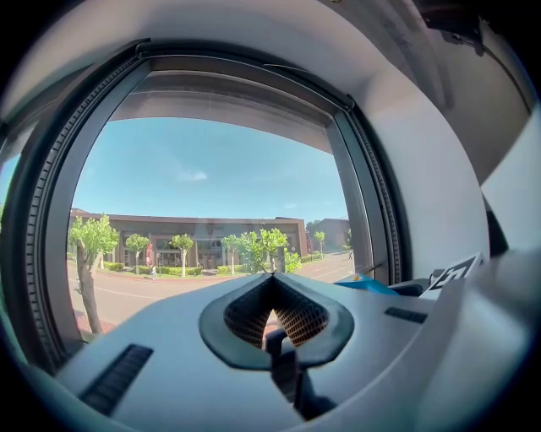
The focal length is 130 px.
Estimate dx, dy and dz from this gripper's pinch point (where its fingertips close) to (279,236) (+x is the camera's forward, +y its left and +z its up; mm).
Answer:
(288, -22, -21)

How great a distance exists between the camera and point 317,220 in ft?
1.503

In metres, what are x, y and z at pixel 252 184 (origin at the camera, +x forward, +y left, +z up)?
(0.397, 0.056, 0.093)

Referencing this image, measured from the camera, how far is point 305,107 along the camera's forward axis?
46.1 centimetres

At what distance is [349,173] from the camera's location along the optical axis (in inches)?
17.78

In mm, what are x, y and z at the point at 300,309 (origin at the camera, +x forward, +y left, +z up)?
(71, -20, -63)

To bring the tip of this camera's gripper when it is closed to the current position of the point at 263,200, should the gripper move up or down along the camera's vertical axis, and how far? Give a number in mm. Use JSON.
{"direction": "up", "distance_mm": 95}

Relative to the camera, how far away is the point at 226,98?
38.1 centimetres

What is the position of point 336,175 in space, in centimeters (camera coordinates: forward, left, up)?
(53.6, -30.4, 17.4)

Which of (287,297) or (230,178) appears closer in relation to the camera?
(287,297)

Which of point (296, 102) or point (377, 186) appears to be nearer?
point (377, 186)

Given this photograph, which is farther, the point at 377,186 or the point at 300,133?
the point at 300,133

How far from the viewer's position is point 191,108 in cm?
33.7

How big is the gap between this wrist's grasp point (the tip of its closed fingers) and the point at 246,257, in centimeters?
27.2

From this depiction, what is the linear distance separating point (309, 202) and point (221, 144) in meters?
0.368

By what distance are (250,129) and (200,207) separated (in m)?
0.329

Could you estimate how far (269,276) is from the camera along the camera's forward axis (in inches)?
3.80

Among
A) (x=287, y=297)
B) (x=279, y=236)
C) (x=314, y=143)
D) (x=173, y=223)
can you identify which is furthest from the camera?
(x=314, y=143)

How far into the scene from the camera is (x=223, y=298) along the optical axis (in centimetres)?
6.4

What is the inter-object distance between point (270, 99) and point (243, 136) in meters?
0.226

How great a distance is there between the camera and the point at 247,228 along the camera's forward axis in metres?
0.371

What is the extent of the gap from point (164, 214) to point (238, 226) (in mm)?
217

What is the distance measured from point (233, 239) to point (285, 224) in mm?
170

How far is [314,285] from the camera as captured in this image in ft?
0.259

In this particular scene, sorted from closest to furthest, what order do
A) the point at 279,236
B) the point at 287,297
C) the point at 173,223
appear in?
the point at 287,297 → the point at 173,223 → the point at 279,236

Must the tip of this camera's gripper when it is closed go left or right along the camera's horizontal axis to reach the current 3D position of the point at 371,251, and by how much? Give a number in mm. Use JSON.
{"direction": "right", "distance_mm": 327}

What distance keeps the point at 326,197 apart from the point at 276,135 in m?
0.320
